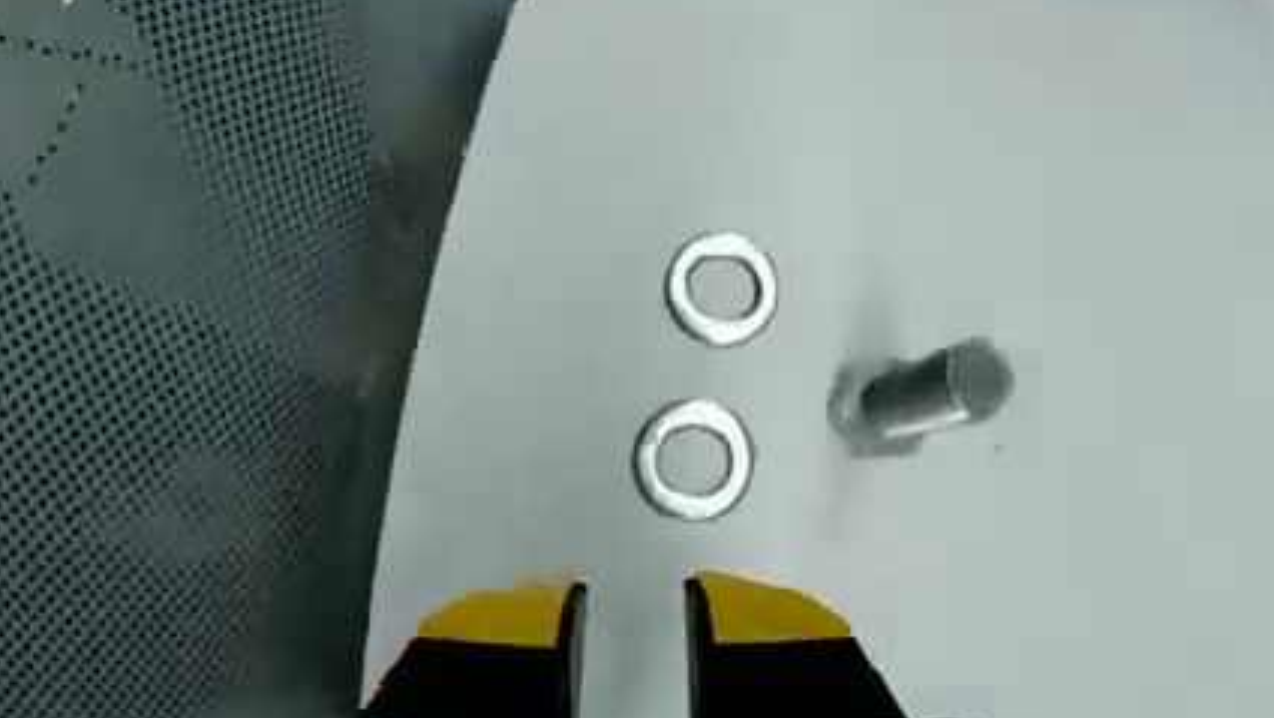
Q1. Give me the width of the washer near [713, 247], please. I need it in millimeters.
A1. About 36 millimeters across.

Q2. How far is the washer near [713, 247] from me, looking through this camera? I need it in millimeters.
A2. 208 millimeters or so.

